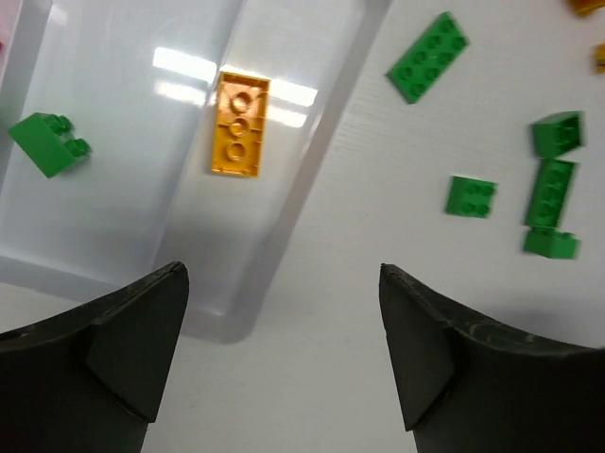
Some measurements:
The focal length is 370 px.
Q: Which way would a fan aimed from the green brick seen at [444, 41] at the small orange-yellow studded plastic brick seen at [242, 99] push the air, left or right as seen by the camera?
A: left
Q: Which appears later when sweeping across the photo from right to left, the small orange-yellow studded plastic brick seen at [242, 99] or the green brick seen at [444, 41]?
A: the small orange-yellow studded plastic brick
